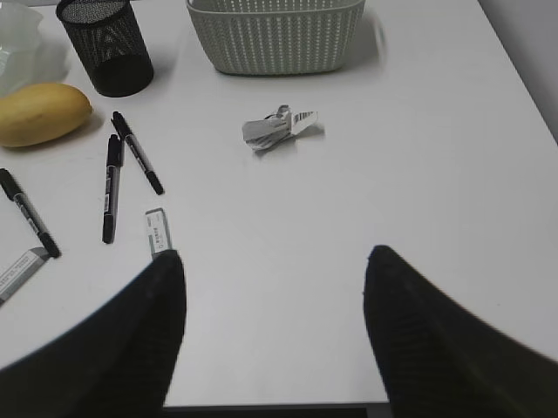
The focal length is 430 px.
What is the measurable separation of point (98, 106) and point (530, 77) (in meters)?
0.504

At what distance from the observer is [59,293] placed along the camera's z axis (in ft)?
1.178

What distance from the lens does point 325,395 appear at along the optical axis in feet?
0.982

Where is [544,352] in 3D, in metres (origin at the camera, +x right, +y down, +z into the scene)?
(0.188, 0.114, 0.307)

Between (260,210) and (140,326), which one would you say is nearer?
(140,326)

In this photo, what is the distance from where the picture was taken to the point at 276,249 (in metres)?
0.371

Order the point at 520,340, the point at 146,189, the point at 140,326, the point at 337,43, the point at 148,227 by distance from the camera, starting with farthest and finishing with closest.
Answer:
the point at 337,43 > the point at 146,189 > the point at 148,227 > the point at 520,340 > the point at 140,326

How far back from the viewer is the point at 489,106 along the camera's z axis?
0.460m

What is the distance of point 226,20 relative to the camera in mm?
452

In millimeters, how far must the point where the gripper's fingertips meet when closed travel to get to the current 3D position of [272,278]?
238

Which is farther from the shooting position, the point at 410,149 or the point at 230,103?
the point at 230,103

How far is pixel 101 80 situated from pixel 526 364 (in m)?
0.514

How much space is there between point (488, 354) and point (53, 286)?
0.373 meters

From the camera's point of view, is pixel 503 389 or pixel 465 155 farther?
pixel 465 155

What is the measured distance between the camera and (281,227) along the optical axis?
384mm

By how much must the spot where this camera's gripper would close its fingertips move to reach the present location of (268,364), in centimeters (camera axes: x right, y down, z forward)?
(-0.8, 10.0, 19.3)

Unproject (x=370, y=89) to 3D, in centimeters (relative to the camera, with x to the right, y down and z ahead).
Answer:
(10.3, -11.8, 48.9)

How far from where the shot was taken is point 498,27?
0.572 metres

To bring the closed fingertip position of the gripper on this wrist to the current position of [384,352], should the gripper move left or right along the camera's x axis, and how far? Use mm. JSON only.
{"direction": "right", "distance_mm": 26}

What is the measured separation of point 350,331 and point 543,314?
146 mm

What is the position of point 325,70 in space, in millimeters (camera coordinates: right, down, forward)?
(53, -145, 510)

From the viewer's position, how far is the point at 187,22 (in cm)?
59.6

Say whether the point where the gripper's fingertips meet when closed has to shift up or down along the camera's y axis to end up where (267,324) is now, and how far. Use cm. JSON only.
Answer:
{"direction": "down", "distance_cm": 7.6}

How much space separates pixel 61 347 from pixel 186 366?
266 millimetres

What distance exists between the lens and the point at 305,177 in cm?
41.7

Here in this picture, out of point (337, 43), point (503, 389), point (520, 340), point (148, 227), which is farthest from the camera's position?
point (337, 43)

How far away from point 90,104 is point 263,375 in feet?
1.128
